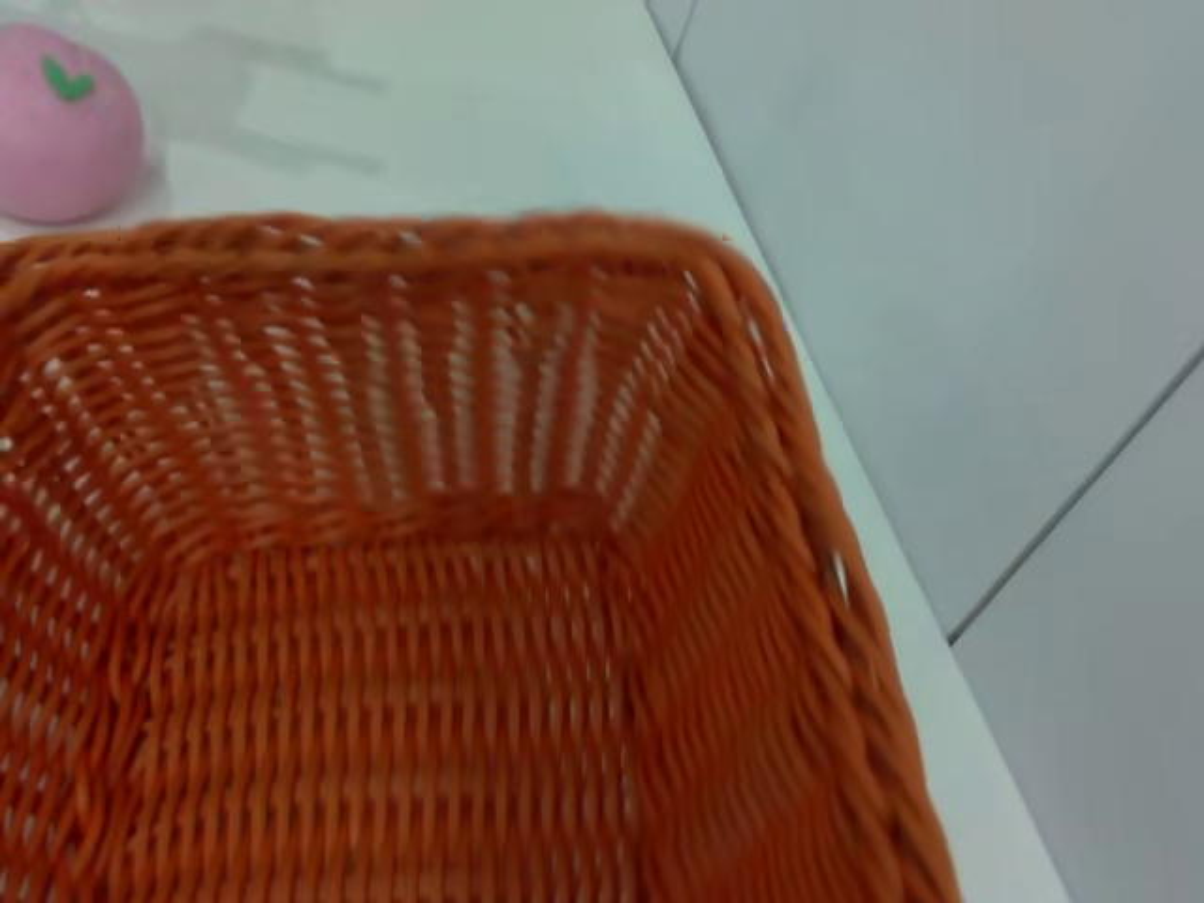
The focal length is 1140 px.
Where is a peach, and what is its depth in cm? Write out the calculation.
Location: (66, 123)
Edge pixels: (72, 40), (72, 221)
Size in the image = 221 − 40 = 181 px
Real size ≈ 6.2 cm
Distance = focal length × real size ÷ size in the image = 1140 × 6.2 ÷ 181 = 39.0 cm
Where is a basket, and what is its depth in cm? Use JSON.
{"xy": [416, 623], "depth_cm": 35.0}
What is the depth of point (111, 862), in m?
0.283
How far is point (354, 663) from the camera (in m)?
0.336
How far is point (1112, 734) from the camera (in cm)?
32.9
